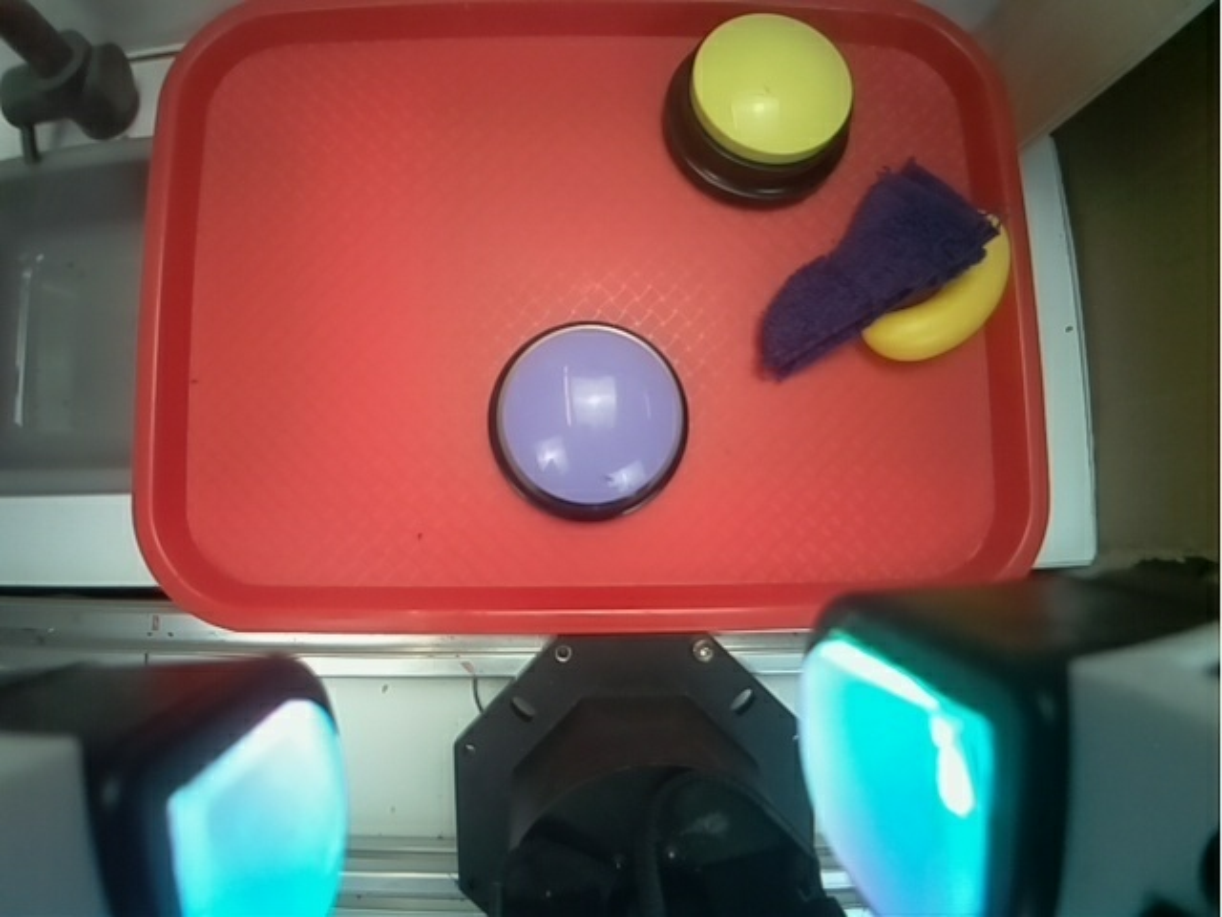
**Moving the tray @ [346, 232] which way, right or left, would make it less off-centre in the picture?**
right

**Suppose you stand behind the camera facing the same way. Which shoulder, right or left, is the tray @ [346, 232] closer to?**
left

